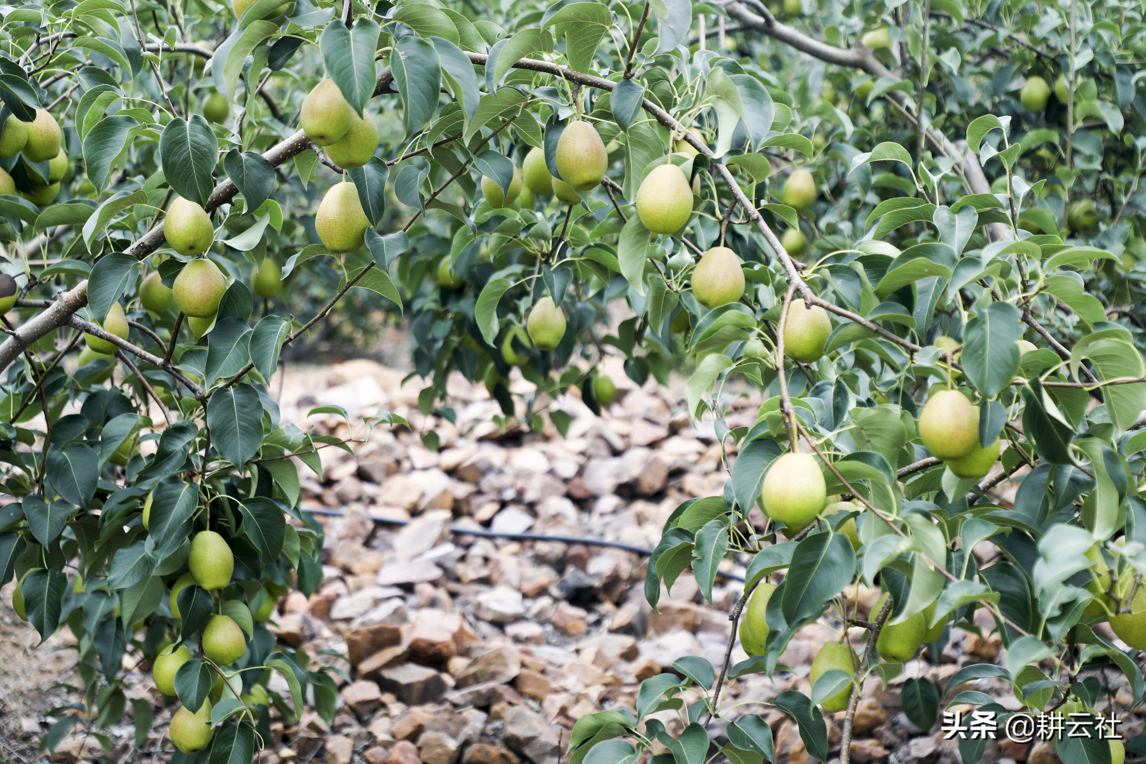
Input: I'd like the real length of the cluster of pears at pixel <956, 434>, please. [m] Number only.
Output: 0.09
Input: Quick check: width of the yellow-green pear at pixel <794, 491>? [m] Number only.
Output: 0.06
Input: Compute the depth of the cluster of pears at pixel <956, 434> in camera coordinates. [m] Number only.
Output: 1.09
